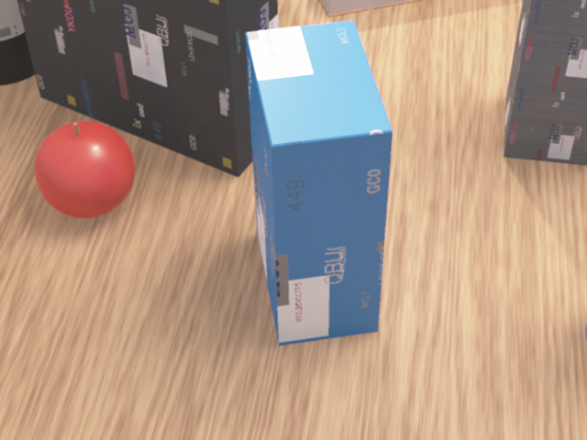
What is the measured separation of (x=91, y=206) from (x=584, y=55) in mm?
324

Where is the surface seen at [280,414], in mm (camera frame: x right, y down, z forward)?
(-7, 109, 587)

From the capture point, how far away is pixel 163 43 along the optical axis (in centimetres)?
66.6

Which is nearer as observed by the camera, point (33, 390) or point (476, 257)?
point (33, 390)

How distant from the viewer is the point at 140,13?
659mm

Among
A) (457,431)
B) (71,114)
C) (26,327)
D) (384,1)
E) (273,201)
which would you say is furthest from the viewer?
(384,1)

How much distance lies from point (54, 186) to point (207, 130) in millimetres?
109

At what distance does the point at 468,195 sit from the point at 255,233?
145 millimetres

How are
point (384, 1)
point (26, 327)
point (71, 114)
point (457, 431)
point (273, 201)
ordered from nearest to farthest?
point (273, 201), point (457, 431), point (26, 327), point (71, 114), point (384, 1)

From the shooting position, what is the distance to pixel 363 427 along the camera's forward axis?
581 millimetres

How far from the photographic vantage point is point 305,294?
58.9cm

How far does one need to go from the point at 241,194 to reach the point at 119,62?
0.394ft

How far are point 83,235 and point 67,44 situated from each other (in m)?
0.136

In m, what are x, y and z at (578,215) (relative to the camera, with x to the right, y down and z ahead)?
(0.187, -0.003, 0.689)

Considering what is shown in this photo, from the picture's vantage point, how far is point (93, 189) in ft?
2.152

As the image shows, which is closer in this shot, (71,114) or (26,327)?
(26,327)

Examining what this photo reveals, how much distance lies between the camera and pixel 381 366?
609 mm

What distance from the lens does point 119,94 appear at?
2.382 ft

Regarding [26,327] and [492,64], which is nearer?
[26,327]

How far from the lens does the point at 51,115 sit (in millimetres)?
765

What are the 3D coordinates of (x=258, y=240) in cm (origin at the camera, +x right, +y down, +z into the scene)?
(-2.3, 1.3, 67.8)

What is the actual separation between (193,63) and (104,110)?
0.111 m

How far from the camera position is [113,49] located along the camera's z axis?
69.7 centimetres
